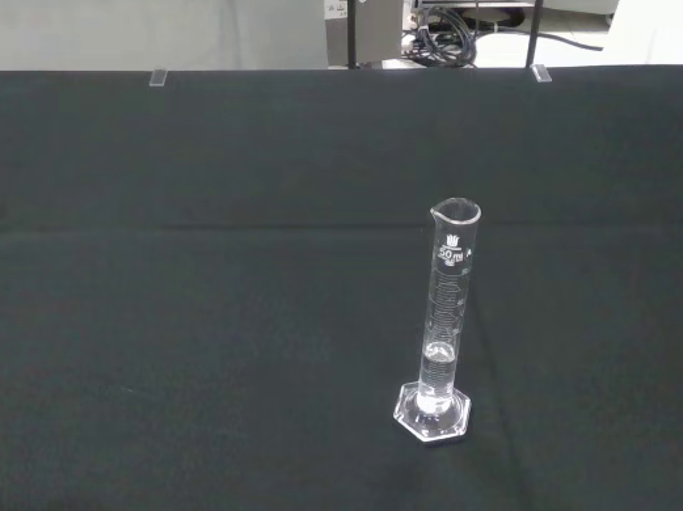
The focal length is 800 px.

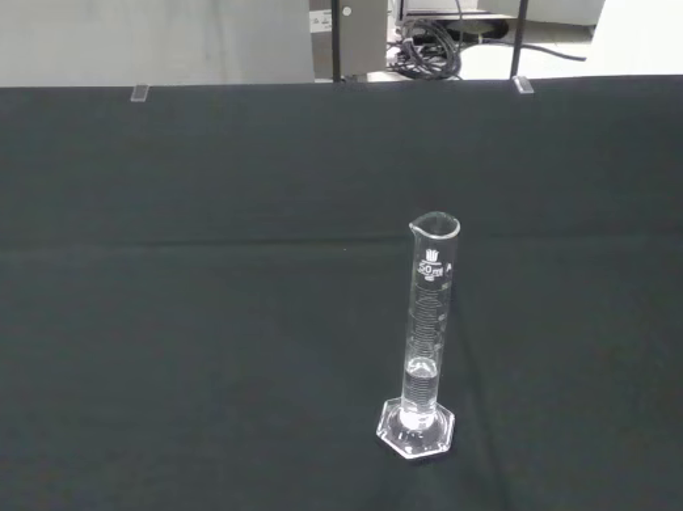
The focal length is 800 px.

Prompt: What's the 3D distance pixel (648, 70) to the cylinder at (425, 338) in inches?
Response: Roughly 43.1 inches.

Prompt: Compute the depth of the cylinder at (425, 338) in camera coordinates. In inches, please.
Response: Roughly 21.4 inches.

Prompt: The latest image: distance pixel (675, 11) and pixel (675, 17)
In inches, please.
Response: Roughly 0.4 inches.

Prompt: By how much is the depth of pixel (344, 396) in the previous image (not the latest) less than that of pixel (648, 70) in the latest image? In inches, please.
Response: 31.7 inches.

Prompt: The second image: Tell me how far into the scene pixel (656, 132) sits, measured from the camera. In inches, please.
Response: Roughly 38.4 inches.

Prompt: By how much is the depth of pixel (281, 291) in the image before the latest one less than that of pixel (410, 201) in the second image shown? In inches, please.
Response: 5.0 inches.

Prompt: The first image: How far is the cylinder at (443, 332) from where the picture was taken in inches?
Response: Roughly 21.9 inches.

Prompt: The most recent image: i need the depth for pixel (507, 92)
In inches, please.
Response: Roughly 41.4 inches.

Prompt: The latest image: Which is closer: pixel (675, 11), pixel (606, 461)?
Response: Pixel (606, 461).

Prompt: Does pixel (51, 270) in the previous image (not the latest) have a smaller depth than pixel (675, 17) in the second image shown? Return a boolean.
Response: True

